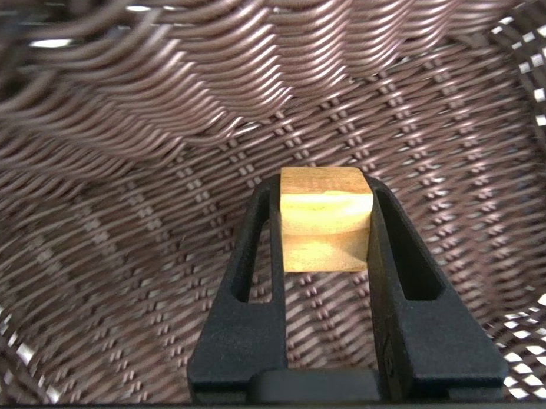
Can the hand, opened 1 centimeter, get around the wooden cube?
a) Yes b) No
Answer: b
Looking at this photo, what's the depth of the brown basket?
a) 21 centimeters b) 10 centimeters
Answer: b
Give the depth of the wooden cube relative to the camera.
a) 21 centimeters b) 43 centimeters c) 10 centimeters
Answer: c
